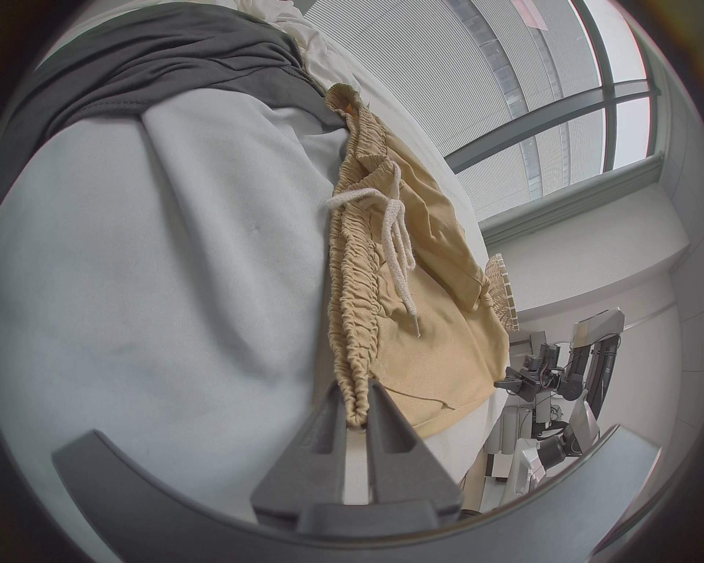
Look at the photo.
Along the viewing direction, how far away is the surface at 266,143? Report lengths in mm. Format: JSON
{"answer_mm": 82}
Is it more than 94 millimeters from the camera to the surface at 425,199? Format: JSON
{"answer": true}
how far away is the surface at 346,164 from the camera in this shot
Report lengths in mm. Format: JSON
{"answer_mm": 130}
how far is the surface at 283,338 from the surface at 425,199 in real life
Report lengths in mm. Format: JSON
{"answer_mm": 166}
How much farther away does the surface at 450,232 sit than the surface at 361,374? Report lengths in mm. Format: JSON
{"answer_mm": 95}
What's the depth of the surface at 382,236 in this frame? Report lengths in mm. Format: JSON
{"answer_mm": 120}
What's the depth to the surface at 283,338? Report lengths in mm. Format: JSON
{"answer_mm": 81}
